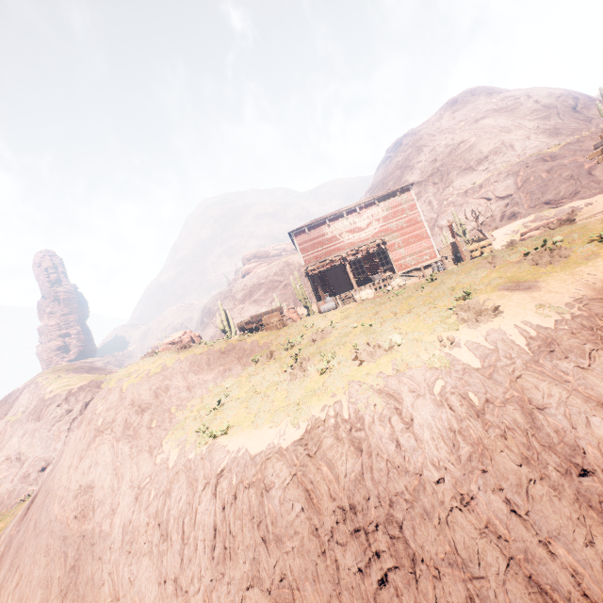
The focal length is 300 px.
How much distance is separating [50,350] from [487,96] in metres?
101

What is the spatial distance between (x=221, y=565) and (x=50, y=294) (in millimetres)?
81533

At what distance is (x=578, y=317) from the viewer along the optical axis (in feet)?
25.7

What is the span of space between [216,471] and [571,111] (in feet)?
213

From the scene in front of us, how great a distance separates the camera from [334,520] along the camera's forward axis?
22.9ft

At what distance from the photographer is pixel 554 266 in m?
10.4

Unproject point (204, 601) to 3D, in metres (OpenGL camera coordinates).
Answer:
(-2.41, -7.50, -7.54)

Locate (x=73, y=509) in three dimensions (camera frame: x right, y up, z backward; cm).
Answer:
(-872, -793, -1151)

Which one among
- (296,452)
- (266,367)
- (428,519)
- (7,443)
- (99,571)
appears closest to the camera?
(428,519)

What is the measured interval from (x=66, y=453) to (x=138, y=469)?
5174 mm

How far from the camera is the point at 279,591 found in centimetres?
693

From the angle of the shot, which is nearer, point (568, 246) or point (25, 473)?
point (568, 246)

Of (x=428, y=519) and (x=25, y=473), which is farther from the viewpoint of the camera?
(x=25, y=473)

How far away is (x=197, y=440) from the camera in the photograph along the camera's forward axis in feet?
37.3

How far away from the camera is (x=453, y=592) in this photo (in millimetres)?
5812

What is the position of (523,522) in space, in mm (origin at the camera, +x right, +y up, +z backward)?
(4283, -4265, -5820)

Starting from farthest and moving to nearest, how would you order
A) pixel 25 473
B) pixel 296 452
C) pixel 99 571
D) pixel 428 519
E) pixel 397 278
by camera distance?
pixel 25 473 > pixel 397 278 > pixel 99 571 > pixel 296 452 > pixel 428 519

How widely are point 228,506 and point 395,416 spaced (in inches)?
203

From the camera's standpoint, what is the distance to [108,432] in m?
13.0

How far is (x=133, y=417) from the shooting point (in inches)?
535

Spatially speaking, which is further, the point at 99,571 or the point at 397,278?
the point at 397,278

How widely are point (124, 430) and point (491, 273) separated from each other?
16898 mm

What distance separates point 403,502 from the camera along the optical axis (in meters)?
6.60
